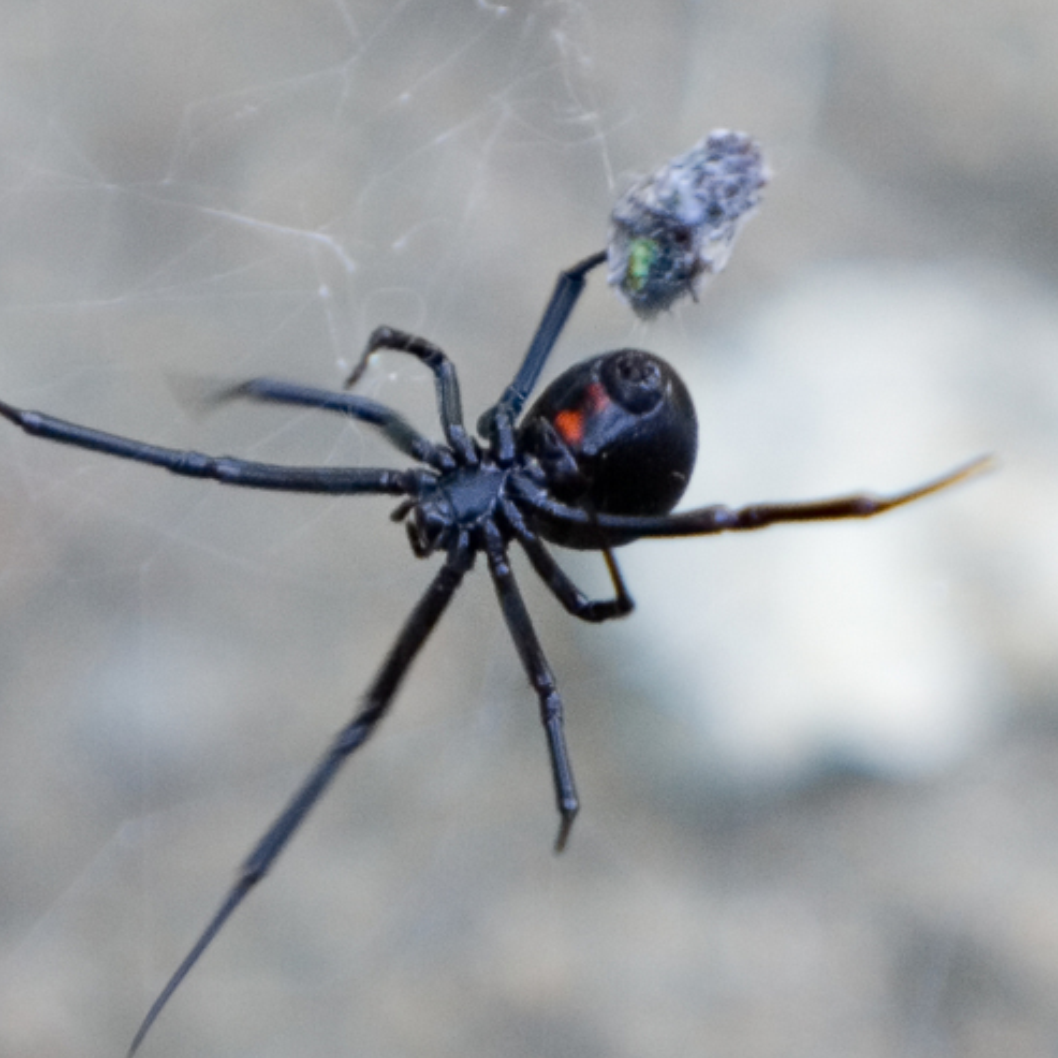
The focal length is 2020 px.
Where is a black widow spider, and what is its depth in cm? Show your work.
Location: (481, 509)
Endpoints: (18, 423), (988, 458)
Apparent size = √((988 - 18)² + (458 - 423)²) = 971 px
True size ≈ 3.5 cm
Distance = focal length × true size / apparent size = 2020 × 3.5 / 971 = 7.3 cm
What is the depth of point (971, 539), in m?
0.088
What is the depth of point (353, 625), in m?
0.093
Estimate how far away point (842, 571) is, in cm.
9.0
